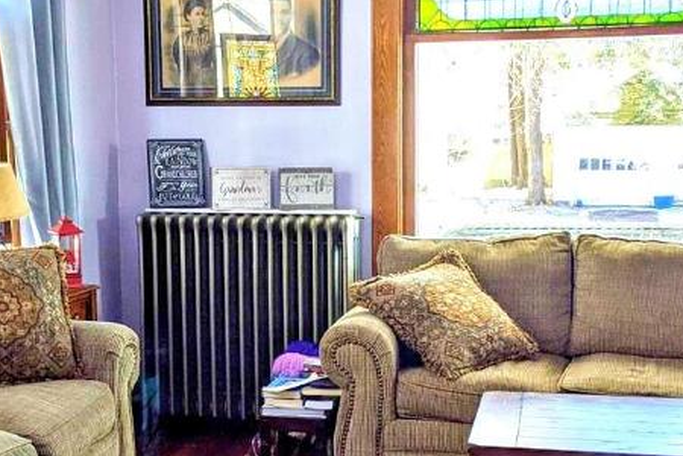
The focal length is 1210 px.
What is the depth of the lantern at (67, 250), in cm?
465.9
